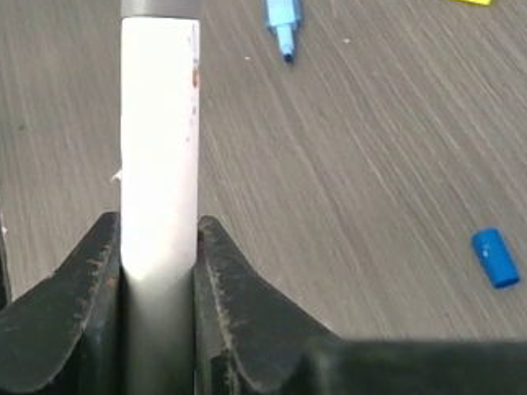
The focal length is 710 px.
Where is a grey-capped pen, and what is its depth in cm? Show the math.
Position in the image: (157, 54)
Endpoints: (121, 169), (198, 168)
Size in the image = √((198 - 121)² + (169 - 168)²) = 77 px
Actual size ≈ 1.2 cm
Depth = focal length · actual size / size in the image = 710 · 1.2 / 77 = 11.1 cm
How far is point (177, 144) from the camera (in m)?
0.107
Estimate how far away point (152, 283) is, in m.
0.108
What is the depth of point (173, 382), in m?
0.107
